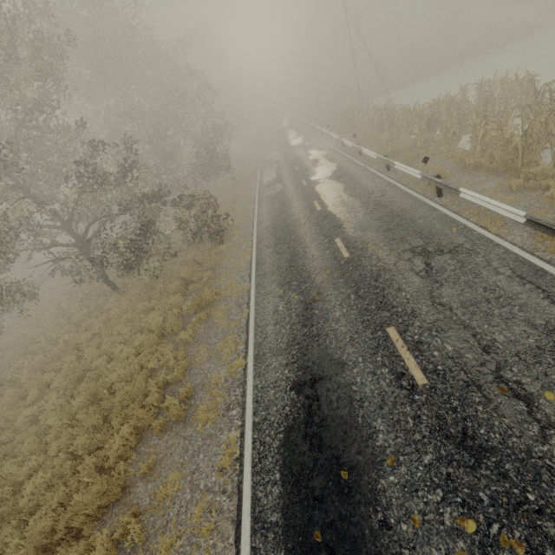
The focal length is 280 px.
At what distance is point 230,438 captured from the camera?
20.0 feet

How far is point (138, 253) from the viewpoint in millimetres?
13859

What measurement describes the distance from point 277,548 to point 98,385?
27.0 ft

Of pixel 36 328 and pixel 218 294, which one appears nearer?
pixel 218 294

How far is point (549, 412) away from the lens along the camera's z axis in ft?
13.3

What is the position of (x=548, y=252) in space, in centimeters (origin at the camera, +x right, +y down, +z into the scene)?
(640, -58, 655)

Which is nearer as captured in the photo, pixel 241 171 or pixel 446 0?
pixel 241 171

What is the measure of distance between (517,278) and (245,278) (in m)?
8.67

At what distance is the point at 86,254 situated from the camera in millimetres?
14914

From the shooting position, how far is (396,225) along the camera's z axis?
32.2 feet

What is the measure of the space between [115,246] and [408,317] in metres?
13.9

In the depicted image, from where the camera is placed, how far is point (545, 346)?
4793 millimetres

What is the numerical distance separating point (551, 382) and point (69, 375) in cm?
1356

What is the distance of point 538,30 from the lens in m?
30.6

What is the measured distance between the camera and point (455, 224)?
862cm

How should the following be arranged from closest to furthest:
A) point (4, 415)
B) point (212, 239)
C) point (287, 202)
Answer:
point (4, 415) → point (212, 239) → point (287, 202)

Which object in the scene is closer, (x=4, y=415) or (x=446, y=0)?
(x=4, y=415)

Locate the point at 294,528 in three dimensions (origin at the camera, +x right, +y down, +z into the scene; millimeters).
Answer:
(258, 3831, 4234)

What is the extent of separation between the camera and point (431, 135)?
15547 mm

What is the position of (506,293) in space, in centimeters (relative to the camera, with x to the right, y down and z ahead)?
(490, 34, 593)

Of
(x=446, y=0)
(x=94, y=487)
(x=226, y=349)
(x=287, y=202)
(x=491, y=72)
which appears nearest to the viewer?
(x=94, y=487)
